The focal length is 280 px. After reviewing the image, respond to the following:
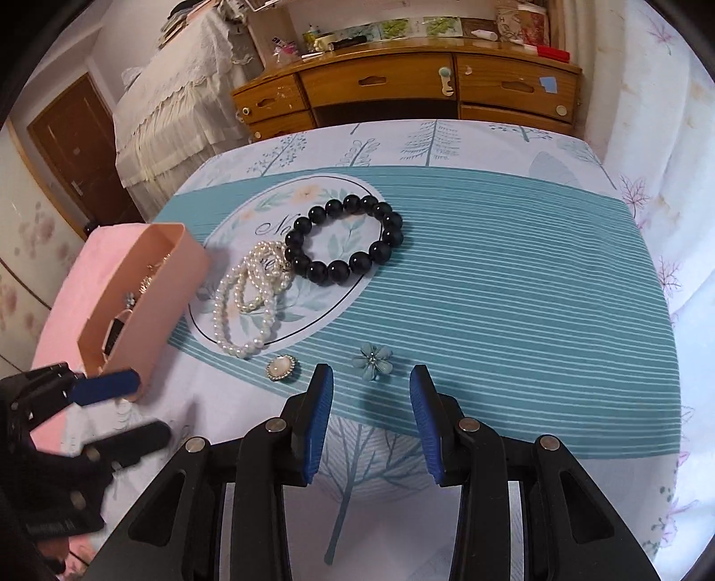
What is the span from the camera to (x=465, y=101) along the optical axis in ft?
1.879

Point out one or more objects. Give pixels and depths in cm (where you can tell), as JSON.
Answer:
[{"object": "pearl necklace", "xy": [250, 303]}, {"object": "blue flower brooch", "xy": [372, 359], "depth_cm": 15.1}, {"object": "white curtain", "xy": [670, 133]}, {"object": "pink tray", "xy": [165, 286], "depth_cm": 18.6}, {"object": "oval white brooch", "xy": [282, 367], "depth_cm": 15.7}, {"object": "wooden dresser", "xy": [402, 94], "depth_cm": 61.9}]

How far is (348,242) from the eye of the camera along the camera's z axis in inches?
8.04

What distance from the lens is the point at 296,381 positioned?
0.155 meters

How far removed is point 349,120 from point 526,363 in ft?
3.049

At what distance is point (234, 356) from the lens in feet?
0.572

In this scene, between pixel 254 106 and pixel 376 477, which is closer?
pixel 376 477

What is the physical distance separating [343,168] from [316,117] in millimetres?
752

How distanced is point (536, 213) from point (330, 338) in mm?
185

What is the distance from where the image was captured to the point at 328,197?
244 mm

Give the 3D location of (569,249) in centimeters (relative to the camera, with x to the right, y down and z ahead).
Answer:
(14.7, -4.3, 16.0)

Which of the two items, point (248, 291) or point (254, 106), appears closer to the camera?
point (248, 291)

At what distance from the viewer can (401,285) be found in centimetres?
17.5

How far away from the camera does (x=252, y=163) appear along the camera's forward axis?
34.2cm

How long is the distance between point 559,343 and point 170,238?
1.253ft

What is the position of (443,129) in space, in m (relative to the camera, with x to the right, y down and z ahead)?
(0.091, -0.220, 0.278)

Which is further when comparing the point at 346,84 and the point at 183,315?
the point at 346,84

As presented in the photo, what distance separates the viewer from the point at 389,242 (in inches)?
7.23
